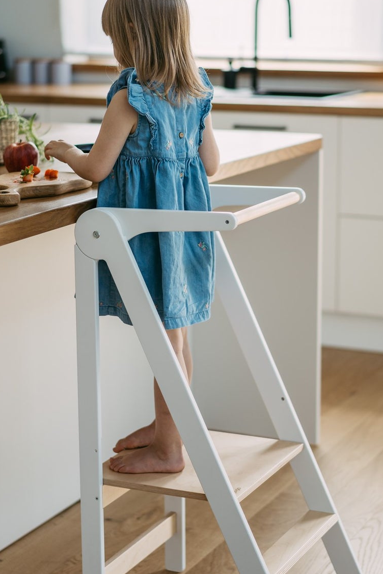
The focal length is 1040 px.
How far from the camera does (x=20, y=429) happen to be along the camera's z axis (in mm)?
2365

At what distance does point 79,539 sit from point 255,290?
0.91 metres

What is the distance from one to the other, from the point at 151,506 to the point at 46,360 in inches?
18.5

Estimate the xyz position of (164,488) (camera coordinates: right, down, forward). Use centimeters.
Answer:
(-5, 36, 190)

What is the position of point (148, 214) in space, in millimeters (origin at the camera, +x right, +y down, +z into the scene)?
(-74, -124, 1786)

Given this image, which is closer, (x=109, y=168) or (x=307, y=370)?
(x=109, y=168)

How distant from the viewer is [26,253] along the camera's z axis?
230 centimetres

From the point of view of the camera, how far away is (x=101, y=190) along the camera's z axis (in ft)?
6.23

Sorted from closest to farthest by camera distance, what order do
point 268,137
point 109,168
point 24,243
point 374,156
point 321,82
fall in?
point 109,168, point 24,243, point 268,137, point 374,156, point 321,82

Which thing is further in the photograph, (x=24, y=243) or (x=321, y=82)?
(x=321, y=82)

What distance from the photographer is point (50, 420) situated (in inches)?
96.9

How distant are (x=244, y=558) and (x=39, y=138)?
112 centimetres

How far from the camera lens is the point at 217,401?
3046 mm

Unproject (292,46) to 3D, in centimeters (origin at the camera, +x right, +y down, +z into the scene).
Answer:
(43, -102, 440)

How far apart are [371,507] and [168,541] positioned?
0.59 metres

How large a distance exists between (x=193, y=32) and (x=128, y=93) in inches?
112

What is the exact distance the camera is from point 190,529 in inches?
97.4

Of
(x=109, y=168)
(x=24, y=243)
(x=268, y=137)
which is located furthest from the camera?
(x=268, y=137)

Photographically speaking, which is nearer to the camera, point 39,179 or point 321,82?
point 39,179

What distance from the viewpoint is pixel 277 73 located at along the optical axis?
172 inches

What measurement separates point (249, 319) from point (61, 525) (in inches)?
29.8

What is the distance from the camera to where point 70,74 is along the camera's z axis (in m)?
4.68

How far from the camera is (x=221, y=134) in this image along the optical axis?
2.77m
